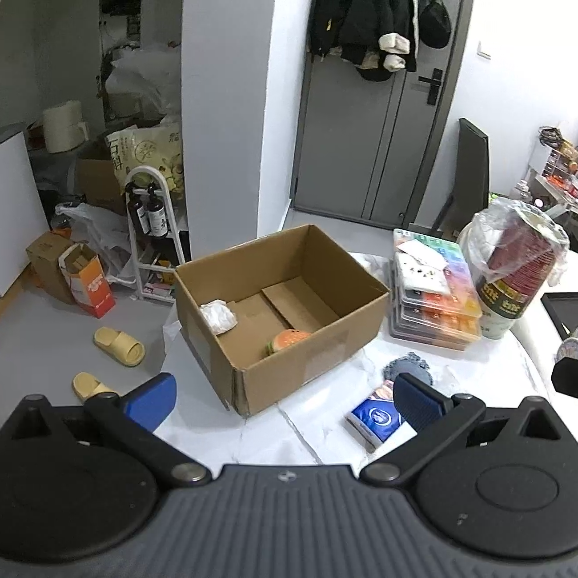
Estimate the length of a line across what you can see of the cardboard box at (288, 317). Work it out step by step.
Real size ≈ 18.2 cm
Endpoints: (245, 243), (321, 374)
Size in the image = √((321 − 245)² + (374 − 243)²) = 151 px
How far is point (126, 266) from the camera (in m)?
1.26
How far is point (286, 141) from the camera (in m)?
1.36
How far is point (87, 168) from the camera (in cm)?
130.8
